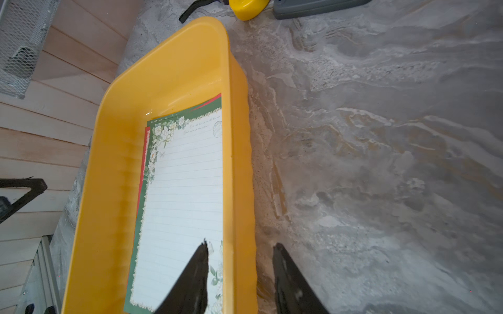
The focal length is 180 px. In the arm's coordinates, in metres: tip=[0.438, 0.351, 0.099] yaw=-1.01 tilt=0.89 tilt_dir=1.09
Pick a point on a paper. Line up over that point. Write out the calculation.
Paper: pixel (185, 195)
Going straight down, the gripper lands at: (288, 235)
Error right in the image ≈ -0.126 m
Error up in the image ≈ 0.037 m
Image right, in the arm's axes = (cos(yaw), sin(yaw)) = (cos(-1.01), sin(-1.01)) = (0.532, -0.847)
Image up, in the arm's axes = (-sin(yaw), cos(yaw)) = (0.847, 0.532)
Move = error right × image right + error up × image up = -0.126 × (0.532, -0.847) + 0.037 × (0.847, 0.532) = (-0.036, 0.126) m
Goal = tip + move = (0.438, 0.351) + (-0.036, 0.126) = (0.402, 0.477) m
Distance to move = √((-0.036)² + 0.126²) = 0.131 m
Lined up before the move (within 0.02 m)? 0.131 ≥ 0.02, so no
